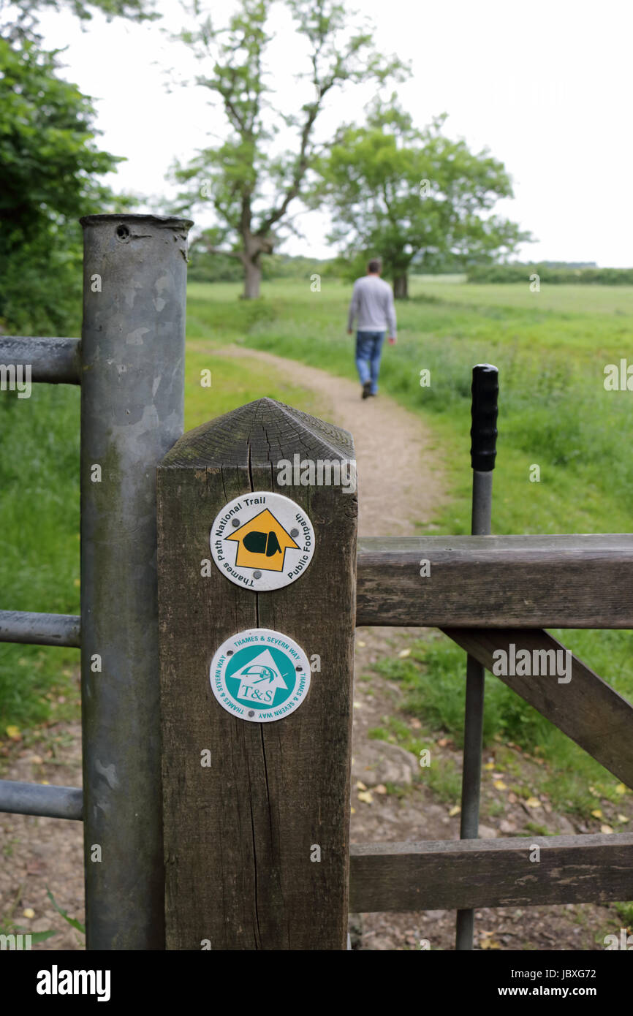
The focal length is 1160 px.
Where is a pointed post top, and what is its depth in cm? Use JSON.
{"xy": [258, 439], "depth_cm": 83.9}
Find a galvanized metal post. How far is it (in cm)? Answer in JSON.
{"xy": [127, 560], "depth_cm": 89.9}
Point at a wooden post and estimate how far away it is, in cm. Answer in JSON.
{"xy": [239, 764], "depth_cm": 88.4}
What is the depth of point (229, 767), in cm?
88.5
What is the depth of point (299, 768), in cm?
88.5
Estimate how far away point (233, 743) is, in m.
0.878
